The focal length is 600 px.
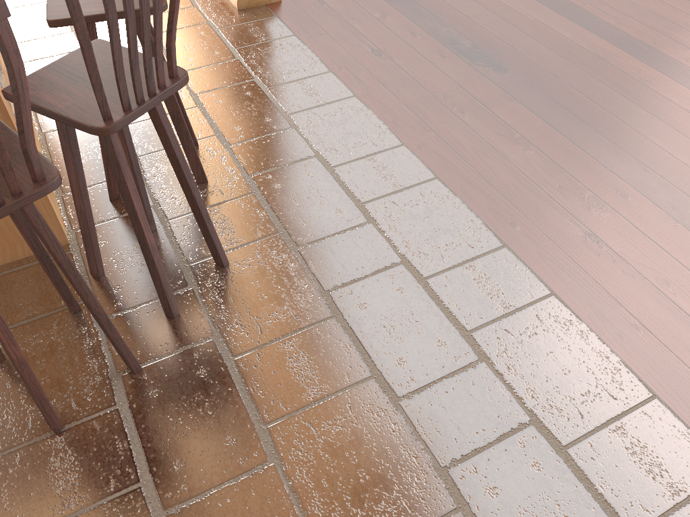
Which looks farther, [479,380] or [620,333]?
[620,333]

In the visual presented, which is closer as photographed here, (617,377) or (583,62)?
(617,377)

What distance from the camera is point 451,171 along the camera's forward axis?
2.90 meters

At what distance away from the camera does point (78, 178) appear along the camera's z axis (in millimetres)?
2034

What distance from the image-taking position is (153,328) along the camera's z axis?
2239 millimetres

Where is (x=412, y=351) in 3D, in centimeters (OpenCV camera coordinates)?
(24, 34, 218)

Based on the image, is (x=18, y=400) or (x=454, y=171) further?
(x=454, y=171)

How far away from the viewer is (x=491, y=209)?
2710mm

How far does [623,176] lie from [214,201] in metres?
1.95

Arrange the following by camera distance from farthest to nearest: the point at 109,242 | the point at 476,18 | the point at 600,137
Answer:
1. the point at 476,18
2. the point at 600,137
3. the point at 109,242

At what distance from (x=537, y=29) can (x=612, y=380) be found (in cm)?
268

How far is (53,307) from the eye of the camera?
231 cm

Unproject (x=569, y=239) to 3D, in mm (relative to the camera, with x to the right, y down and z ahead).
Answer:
(970, -83, 2578)

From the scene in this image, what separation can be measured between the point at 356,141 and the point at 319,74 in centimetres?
70

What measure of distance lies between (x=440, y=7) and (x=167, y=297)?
119 inches

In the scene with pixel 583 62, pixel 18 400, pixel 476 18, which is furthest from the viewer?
pixel 476 18

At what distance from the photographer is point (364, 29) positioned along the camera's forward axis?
154 inches

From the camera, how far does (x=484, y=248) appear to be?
2536 mm

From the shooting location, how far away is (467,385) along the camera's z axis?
6.82 feet

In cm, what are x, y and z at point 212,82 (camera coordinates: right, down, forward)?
(-76, -102, 345)

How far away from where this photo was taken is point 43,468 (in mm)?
1866

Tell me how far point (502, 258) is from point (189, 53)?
93.3 inches

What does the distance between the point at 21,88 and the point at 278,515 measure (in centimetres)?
133
